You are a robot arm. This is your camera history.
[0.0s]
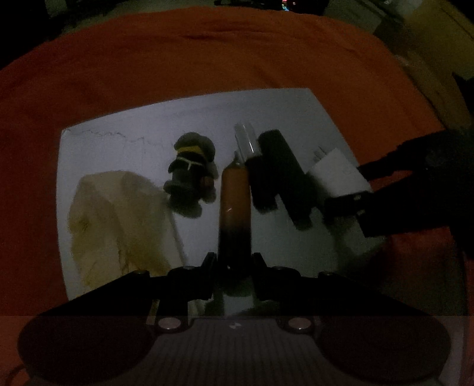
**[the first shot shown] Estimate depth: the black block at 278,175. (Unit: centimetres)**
21.7

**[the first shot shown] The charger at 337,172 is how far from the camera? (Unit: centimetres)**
21.3

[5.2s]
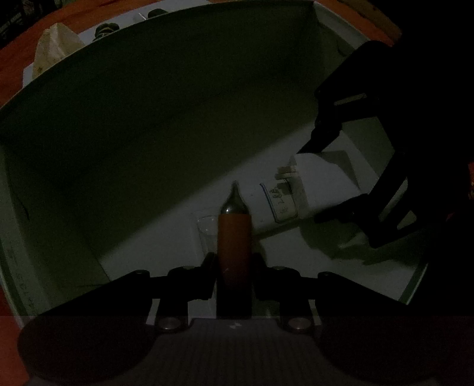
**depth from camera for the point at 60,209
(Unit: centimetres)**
16.0

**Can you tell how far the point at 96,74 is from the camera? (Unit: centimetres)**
11.9

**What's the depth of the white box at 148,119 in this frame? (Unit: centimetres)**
20.5

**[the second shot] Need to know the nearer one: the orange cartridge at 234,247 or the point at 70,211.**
orange cartridge at 234,247

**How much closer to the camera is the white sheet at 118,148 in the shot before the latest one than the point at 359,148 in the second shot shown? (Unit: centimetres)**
3.7

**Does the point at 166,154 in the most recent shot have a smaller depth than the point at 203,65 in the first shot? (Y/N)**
Y

